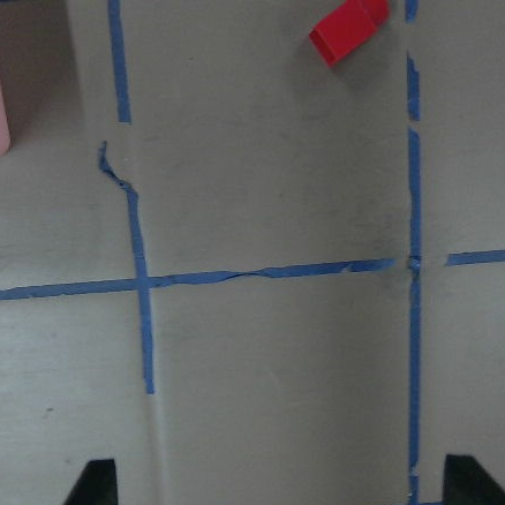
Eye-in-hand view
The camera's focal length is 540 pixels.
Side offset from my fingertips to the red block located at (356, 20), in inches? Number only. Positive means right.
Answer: 3.0
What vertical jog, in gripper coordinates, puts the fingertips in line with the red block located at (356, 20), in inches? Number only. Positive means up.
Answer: 8.7
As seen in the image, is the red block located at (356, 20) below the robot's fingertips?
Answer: No.
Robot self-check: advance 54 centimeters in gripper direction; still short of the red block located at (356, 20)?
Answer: No.
